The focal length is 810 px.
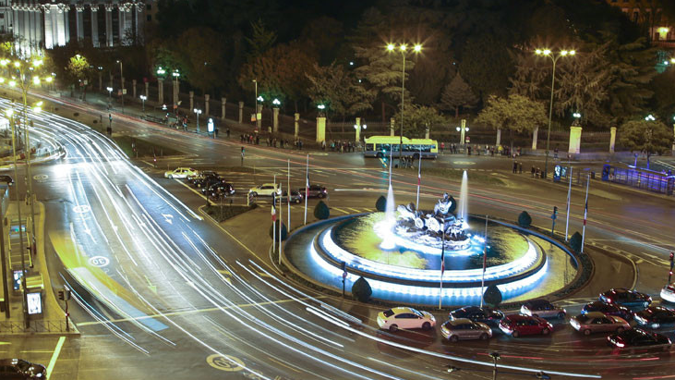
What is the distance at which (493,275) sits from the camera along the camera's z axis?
47.3 m

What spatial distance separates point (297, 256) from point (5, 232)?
2055cm

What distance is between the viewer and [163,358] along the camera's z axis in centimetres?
3636

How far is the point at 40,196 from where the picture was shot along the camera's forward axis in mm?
66350

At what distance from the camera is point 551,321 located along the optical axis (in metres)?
42.0

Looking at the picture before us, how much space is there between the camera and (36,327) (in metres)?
39.5

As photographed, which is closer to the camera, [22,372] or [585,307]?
[22,372]

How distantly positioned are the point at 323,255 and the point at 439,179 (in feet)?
96.0

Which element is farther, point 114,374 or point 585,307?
point 585,307

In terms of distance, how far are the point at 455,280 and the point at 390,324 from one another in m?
7.61

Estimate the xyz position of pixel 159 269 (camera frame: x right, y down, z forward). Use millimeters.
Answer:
(-10885, 4850, 48812)

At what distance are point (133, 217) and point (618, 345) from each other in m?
36.3

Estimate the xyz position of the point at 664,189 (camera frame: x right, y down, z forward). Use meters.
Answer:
(29.30, -0.06, 73.89)

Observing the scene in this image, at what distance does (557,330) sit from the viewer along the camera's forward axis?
4106 cm

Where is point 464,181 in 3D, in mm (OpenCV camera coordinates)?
(9524, -617, 61448)

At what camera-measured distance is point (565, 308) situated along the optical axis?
4423 centimetres

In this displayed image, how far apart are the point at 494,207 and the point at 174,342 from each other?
35573 millimetres

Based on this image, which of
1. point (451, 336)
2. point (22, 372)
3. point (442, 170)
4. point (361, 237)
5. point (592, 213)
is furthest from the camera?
point (442, 170)

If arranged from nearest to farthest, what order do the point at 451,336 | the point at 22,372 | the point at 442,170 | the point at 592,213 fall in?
the point at 22,372 → the point at 451,336 → the point at 592,213 → the point at 442,170

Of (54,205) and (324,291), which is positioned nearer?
(324,291)

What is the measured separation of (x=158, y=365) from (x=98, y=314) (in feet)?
25.2

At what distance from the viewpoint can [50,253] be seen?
5128 centimetres

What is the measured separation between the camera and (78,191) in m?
68.7
